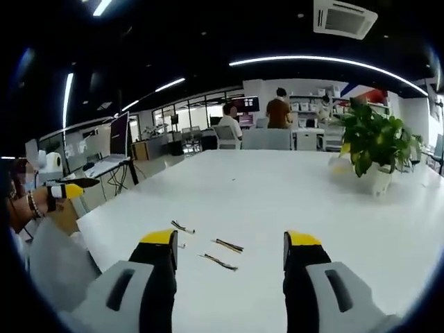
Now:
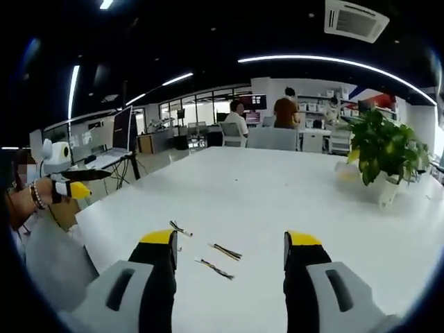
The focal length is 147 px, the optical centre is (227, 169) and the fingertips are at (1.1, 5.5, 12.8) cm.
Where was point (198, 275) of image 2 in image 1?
[202, 269]
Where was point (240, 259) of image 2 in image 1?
[242, 252]
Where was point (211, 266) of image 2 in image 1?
[214, 260]
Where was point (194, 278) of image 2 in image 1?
[198, 272]
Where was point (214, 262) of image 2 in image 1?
[217, 256]
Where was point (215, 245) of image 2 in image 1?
[217, 240]
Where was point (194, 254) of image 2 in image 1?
[197, 249]
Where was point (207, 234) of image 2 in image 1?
[208, 230]
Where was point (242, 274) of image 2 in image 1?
[245, 266]
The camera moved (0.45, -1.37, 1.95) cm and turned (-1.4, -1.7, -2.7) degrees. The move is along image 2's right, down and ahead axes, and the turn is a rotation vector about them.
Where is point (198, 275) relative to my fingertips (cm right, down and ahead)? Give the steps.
Same point in image 1: (202, 269)
Lens distortion: too large to triangulate
Depth ≈ 22.3 cm
Right of the camera ≈ -5.4 cm
Down from the camera ≈ 20.1 cm
From the fingertips = (right, down, depth) − fingertips = (-5.4, 20.1, 22.3) − (1.1, 5.5, 12.8) = (-6.5, 14.6, 9.5) cm
Between the fingers? no
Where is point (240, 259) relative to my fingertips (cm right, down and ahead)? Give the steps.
Same point in image 1: (242, 252)
Lens distortion: too large to triangulate
Depth ≈ 25.8 cm
Right of the camera ≈ 2.6 cm
Down from the camera ≈ 18.3 cm
From the fingertips = (right, down, depth) − fingertips = (2.6, 18.3, 25.8) − (1.1, 5.5, 12.8) = (1.5, 12.8, 13.0) cm
Between the fingers? no
